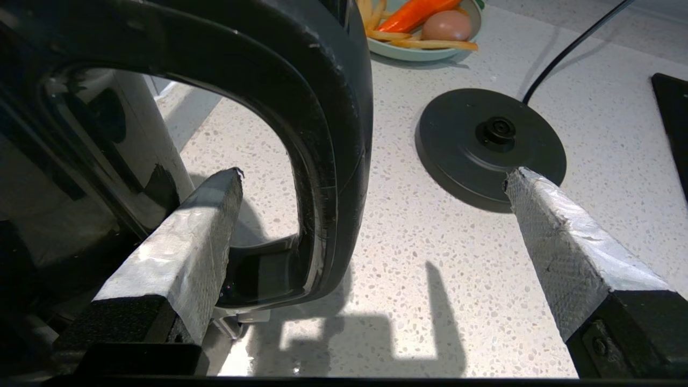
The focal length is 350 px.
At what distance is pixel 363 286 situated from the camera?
24.9 centimetres

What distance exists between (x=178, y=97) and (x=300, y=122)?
0.243 metres

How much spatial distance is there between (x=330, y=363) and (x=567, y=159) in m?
0.305

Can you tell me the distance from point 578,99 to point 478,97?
14.9 centimetres

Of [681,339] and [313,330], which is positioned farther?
[313,330]

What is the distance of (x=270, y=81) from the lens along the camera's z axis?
0.063m

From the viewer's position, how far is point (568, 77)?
0.426 meters

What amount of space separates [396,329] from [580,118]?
1.077 ft

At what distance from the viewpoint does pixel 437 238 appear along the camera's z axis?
279mm

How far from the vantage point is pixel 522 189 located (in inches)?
4.60

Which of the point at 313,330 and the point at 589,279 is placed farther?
the point at 313,330

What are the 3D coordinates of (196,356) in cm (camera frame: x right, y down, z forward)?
(-3.1, 3.3, 7.0)

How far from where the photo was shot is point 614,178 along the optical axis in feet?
1.126

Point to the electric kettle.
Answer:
[81,160]

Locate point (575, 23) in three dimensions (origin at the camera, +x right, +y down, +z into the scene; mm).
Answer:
(323, -245, 480)

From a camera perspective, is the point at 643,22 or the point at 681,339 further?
the point at 643,22

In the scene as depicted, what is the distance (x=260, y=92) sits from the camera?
6.5cm

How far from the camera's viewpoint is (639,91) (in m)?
0.429
